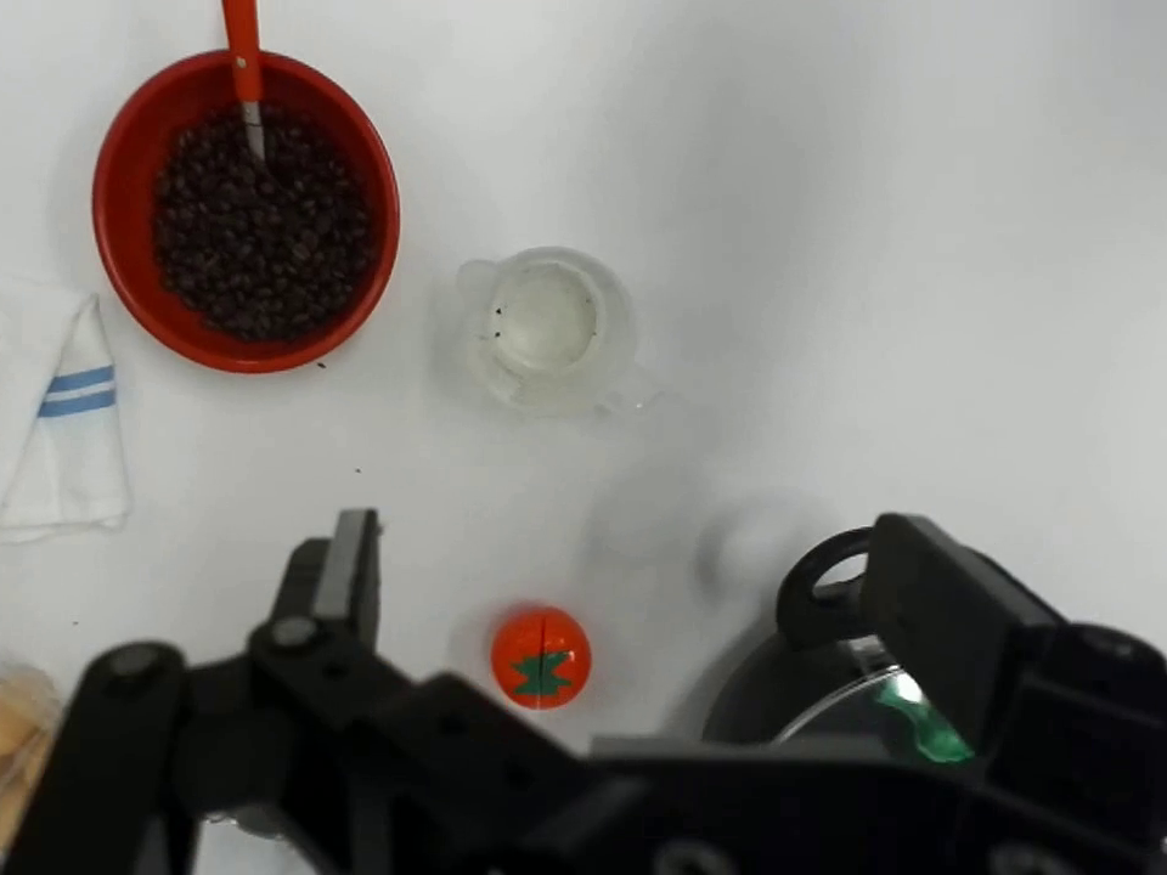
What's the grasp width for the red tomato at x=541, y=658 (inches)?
Somewhere near 2.4 in.

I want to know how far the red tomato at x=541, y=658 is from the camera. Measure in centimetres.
I'd say 53.0 cm.

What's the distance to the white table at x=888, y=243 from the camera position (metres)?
Looks like 0.491 m.

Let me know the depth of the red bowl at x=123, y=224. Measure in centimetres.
I'd say 48.0 cm.

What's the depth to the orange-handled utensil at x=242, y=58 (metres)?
Around 0.430 m.

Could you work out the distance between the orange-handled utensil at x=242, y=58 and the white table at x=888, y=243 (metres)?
Looks like 0.354 m.

